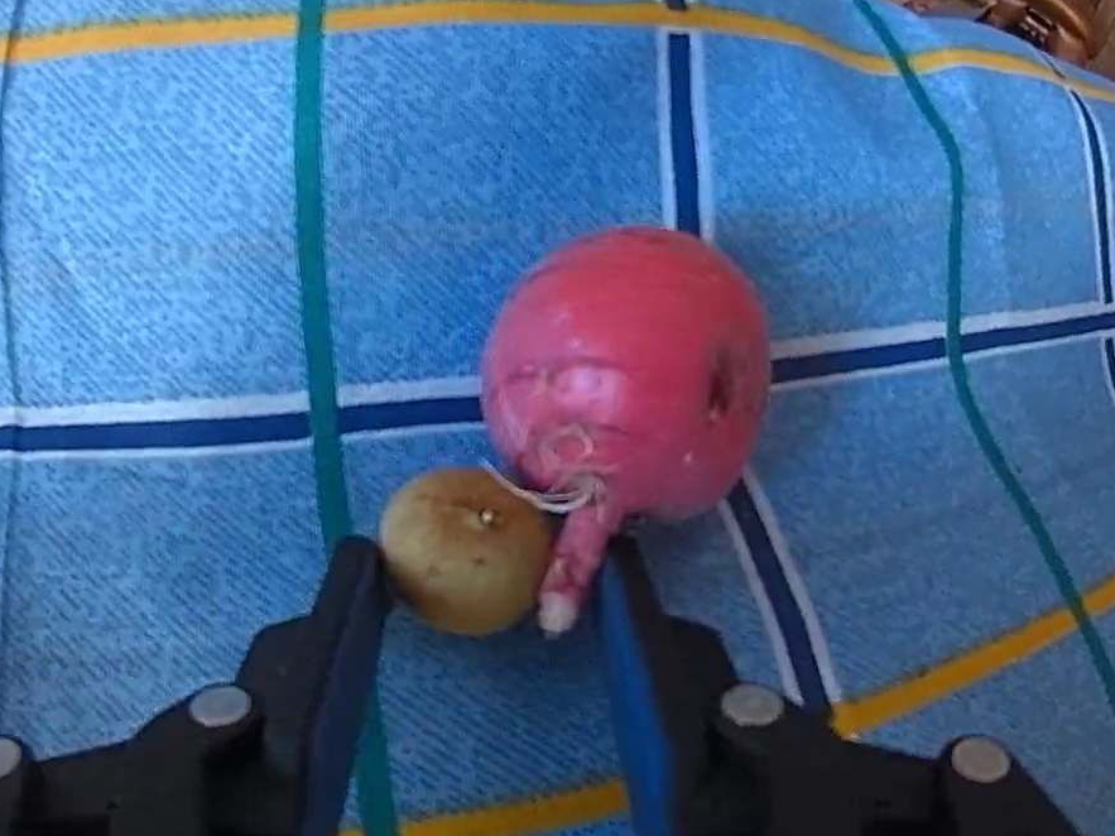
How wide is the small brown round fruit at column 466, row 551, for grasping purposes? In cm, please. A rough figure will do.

I'd put it at 3 centimetres.

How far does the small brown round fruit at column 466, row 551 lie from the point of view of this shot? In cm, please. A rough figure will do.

About 11 centimetres from the camera.

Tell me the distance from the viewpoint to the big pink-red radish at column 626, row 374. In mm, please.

Depth: 114 millimetres.

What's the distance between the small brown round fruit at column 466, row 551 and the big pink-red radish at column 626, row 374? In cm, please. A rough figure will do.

About 3 centimetres apart.

